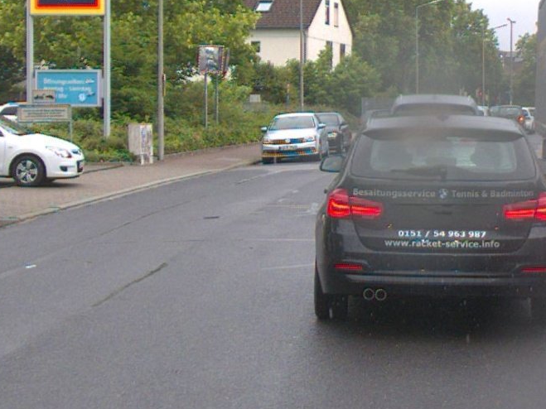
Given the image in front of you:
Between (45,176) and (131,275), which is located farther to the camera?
(45,176)

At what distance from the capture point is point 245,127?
177 ft

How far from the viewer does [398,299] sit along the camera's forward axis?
361 inches

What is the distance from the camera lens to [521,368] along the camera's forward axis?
7857 mm

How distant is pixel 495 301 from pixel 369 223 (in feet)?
3.88

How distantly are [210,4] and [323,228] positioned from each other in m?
47.4

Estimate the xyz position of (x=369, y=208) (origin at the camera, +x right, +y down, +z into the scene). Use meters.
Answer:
(0.63, 0.03, 8.65)

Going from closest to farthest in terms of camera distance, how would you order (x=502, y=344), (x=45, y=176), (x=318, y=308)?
(x=502, y=344) < (x=318, y=308) < (x=45, y=176)

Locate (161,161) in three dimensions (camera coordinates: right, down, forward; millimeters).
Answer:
(-3114, -1168, 38095)

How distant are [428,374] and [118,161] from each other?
27.9 m

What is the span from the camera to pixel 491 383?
8130mm

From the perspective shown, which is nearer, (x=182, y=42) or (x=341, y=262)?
(x=341, y=262)

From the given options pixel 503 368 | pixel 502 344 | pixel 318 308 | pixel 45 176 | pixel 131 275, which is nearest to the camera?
pixel 503 368

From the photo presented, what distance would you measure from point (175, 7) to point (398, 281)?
3924 centimetres

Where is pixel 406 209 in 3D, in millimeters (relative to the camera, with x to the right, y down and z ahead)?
(846, 33, 8480)

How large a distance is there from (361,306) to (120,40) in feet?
118

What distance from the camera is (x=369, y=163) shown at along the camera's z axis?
867 centimetres

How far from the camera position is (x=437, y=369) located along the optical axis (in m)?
7.82

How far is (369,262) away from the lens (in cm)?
862

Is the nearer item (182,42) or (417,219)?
(417,219)

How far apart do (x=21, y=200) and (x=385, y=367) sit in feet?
51.9

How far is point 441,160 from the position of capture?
30.2 feet

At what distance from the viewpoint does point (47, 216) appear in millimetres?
21176
